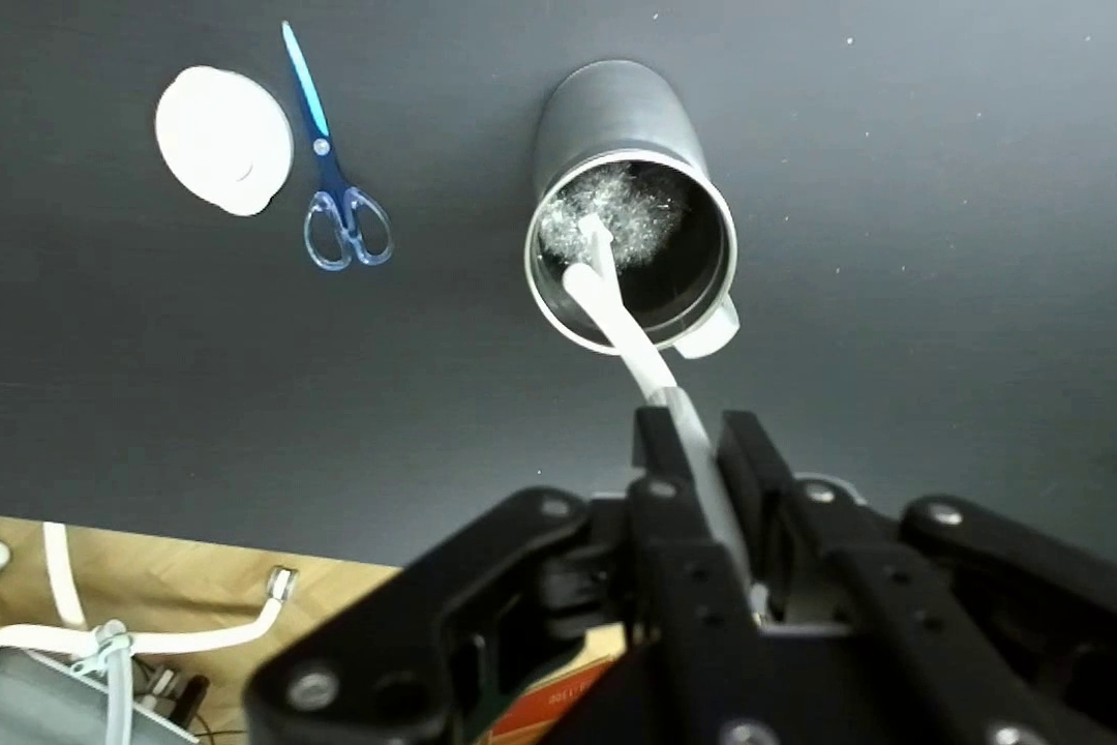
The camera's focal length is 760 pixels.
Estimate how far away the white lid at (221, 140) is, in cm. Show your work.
Actual size ≈ 8.7 cm
Opposite edges: (189, 189), (259, 85)
Size in the image = √((259 − 189)² + (189 − 85)²) = 125 px
Distance from the camera = focal length × actual size ÷ size in the image = 760 × 8.7 ÷ 125 = 52.9 cm
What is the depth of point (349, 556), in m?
0.689
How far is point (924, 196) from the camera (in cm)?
51.4
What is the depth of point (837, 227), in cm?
52.6
